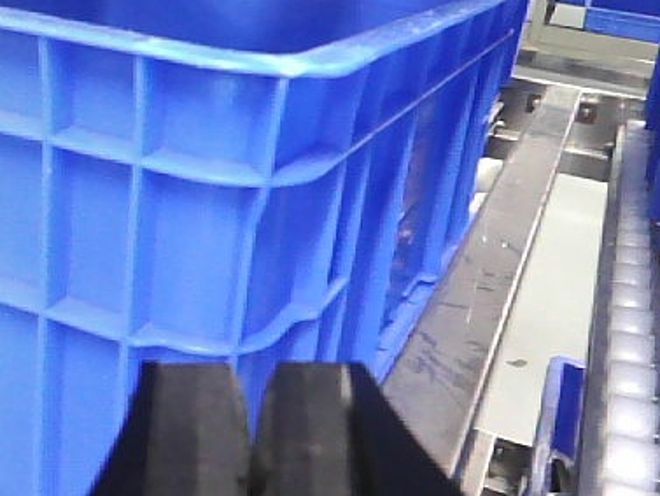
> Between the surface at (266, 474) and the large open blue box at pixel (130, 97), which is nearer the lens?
The surface at (266, 474)
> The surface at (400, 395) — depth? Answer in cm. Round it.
37 cm
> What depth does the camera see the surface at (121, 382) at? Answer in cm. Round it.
23 cm
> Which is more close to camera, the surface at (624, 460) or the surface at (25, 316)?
The surface at (25, 316)
